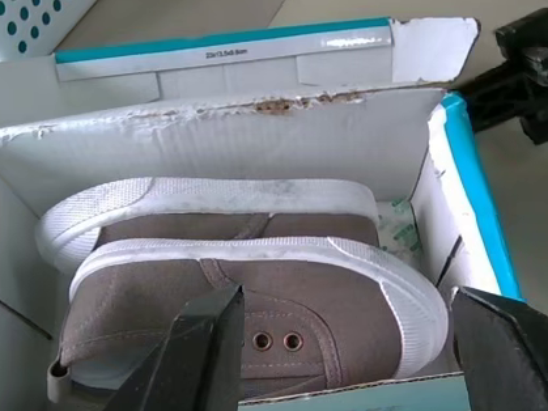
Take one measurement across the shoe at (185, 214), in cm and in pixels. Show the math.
Actual size ≈ 13.9 cm
Edge pixels: (35, 235), (370, 190)
Size in the image = √((370 - 35)² + (235 - 190)²) = 338 px
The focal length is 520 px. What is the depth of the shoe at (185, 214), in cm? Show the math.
Depth = focal length × actual size / size in the image = 520 × 13.9 / 338 = 21.4 cm
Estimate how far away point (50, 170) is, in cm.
21.6
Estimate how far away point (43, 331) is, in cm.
23.3
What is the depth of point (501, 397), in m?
0.08
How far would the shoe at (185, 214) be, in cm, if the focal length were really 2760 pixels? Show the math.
Depth = focal length × actual size / size in the image = 2760 × 13.9 / 338 = 113.5 cm
